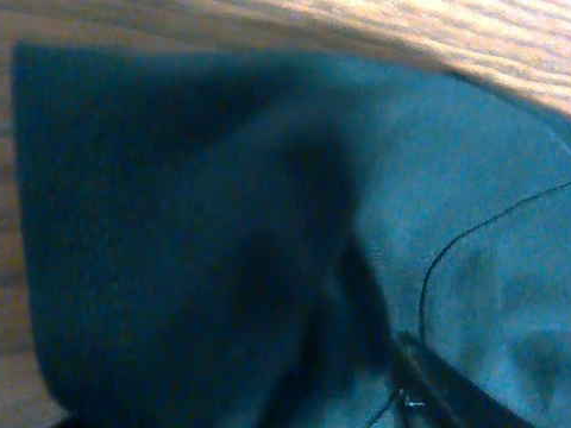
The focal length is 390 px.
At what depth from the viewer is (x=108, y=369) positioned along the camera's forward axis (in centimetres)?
8.7

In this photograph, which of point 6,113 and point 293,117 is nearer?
point 6,113

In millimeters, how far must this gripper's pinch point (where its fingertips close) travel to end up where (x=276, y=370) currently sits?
12

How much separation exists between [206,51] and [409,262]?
8.8cm

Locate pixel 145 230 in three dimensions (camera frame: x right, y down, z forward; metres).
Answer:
(-0.031, 0.004, 0.087)

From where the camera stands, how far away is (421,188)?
125mm

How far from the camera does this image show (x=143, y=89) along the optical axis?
85mm

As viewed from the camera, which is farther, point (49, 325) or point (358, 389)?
point (358, 389)

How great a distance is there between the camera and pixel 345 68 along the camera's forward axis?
0.11 meters

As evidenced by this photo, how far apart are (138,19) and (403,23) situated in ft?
0.26

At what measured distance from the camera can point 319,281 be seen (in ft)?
0.36

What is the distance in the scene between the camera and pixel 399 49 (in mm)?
119

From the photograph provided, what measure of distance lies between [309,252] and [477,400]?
0.183ft

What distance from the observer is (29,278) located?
8.0 cm

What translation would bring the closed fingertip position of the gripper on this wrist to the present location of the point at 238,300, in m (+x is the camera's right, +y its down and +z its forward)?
(-0.013, -0.012, 0.003)

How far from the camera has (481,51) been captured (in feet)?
0.45

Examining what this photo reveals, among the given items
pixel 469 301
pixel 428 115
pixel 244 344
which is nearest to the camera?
pixel 244 344

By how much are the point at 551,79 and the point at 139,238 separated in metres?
0.17

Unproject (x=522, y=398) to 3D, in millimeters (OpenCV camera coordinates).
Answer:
(108, 84, 172)

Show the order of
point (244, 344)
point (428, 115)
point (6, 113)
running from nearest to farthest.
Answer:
point (6, 113) < point (244, 344) < point (428, 115)

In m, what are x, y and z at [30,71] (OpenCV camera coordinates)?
(-0.050, -0.028, 0.076)

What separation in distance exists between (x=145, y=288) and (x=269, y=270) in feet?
0.10

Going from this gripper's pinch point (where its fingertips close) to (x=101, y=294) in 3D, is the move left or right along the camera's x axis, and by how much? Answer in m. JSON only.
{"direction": "left", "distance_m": 0.041}

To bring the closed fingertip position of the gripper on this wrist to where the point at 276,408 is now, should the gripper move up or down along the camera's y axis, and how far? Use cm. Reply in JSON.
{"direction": "down", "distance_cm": 1.9}

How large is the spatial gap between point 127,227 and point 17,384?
0.04 metres

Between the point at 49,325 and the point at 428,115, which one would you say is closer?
the point at 49,325

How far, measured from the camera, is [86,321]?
0.275 feet
